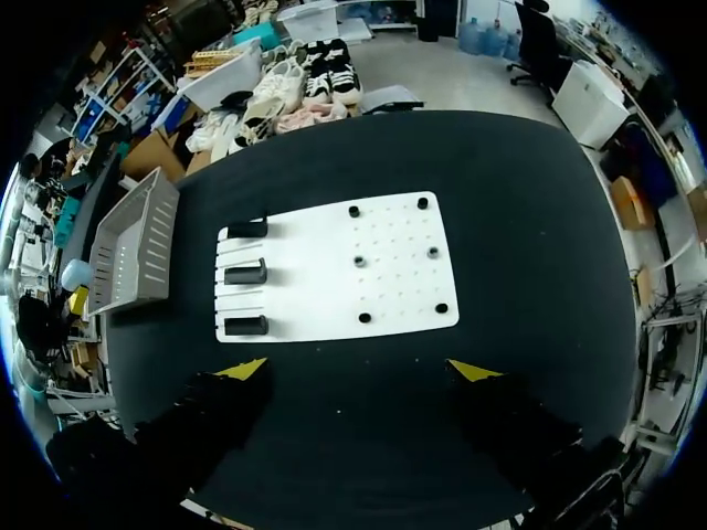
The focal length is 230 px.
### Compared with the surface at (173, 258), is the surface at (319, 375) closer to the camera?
yep

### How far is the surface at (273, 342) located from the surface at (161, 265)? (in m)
0.253 meters

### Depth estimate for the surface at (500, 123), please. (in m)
0.280 meters

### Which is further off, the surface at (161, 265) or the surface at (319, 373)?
the surface at (161, 265)

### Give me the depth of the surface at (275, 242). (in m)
0.275 meters

